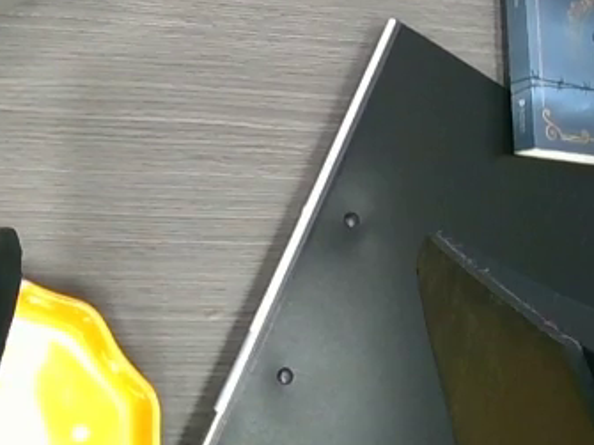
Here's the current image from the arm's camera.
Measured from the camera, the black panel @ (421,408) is 0.383 metres away.
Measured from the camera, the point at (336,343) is 0.370 metres away.
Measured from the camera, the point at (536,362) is 0.098 metres away.
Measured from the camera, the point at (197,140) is 0.370 metres away.
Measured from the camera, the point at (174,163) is 0.366 metres away.
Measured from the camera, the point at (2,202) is 0.342 metres away.
